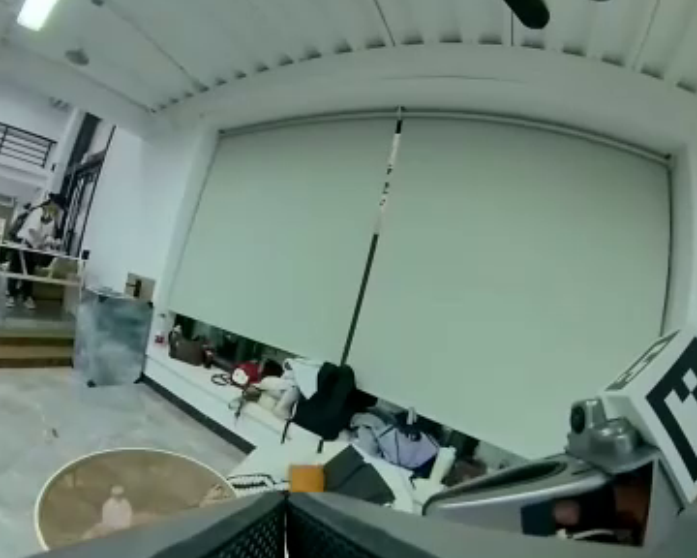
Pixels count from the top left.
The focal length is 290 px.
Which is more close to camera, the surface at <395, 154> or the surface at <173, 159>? The surface at <395, 154>.
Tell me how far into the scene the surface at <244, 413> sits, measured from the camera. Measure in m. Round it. 1.7 m.
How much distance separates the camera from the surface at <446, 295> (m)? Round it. 1.7 m.
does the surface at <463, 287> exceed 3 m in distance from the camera No.
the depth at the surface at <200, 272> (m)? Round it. 2.4 m.
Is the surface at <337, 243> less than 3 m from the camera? Yes.
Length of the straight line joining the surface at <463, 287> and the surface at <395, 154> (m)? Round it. 1.0 m.
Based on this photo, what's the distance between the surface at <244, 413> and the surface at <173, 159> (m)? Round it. 2.5 m.
